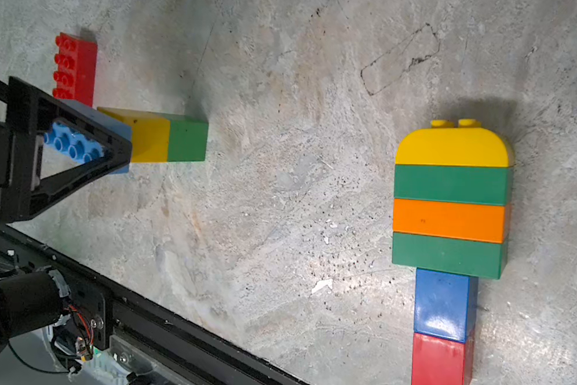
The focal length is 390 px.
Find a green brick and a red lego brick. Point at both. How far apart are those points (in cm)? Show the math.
Green brick: at (449, 255), depth ≈ 22.6 cm
Red lego brick: at (441, 359), depth ≈ 23.8 cm
Difference across the image ≈ 5.9 cm
Depth difference = 23.8 - 22.6 = 1.2 cm
Straight-line distance = sqrt(difference across the image^2 + depth difference^2) = sqrt(5.9^2 + 1.2^2) = 6.0 cm
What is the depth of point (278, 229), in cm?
32.1
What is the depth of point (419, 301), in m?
0.239
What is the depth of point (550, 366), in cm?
23.8
